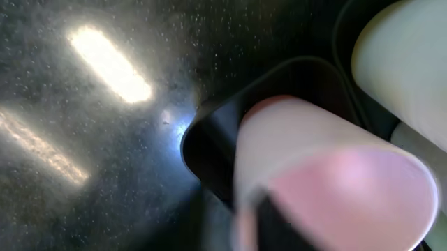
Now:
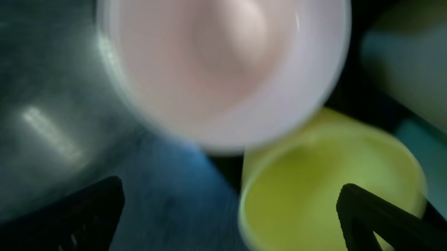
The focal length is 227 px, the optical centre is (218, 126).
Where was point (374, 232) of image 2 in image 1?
on the gripper
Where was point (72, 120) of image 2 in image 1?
[120, 199]
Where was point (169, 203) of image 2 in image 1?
out of view
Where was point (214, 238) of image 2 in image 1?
out of view
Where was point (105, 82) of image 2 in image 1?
[156, 166]
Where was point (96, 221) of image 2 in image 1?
on the gripper
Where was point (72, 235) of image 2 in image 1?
on the gripper
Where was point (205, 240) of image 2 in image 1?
out of view
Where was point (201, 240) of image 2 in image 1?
out of view
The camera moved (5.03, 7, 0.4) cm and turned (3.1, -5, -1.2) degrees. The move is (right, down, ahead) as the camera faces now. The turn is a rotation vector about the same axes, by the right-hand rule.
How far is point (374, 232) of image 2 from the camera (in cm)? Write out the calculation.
Match in image 1: it moves with the camera, so can't triangulate
Depth ~ 6.7 cm
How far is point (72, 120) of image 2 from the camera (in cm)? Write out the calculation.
Match in image 1: (120, 199)
Lens distortion: small
With the camera's turn undone = (120, 199) rotated by (-3.1, 5, 1.2) degrees = (140, 208)
Parallax in y = 208 - 120 = 88 px
Pixels from centre = 208 - 126 = 82 px
Depth = (focal length * move down - pixels from centre * move ahead) / parallax = (227 * 7 - 82 * 0.4) / 88 = (1589 - 32.8) / 88 = 1556.2 / 88 = 17.7 cm
